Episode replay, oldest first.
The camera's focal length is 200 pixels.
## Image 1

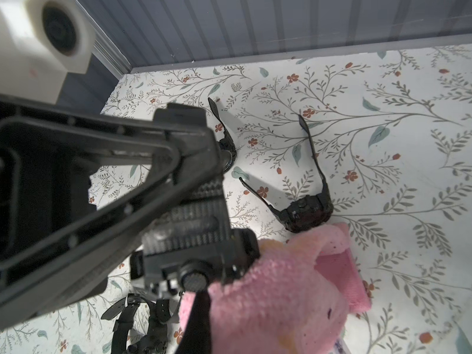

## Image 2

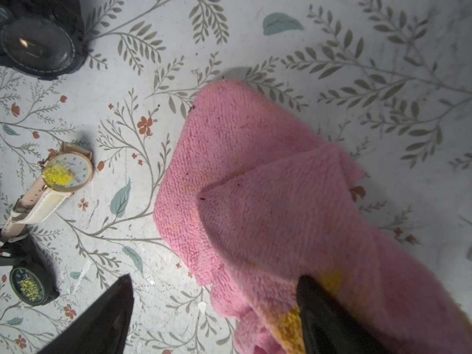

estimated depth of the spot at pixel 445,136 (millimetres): 111
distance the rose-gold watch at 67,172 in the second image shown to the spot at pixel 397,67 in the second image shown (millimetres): 219
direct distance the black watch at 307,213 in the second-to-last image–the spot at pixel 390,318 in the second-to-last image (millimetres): 113
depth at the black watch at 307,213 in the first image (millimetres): 212
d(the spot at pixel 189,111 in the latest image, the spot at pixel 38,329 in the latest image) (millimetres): 260
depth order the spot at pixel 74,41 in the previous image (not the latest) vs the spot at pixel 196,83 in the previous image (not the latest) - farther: spot at pixel 196,83 in the previous image (not the latest)
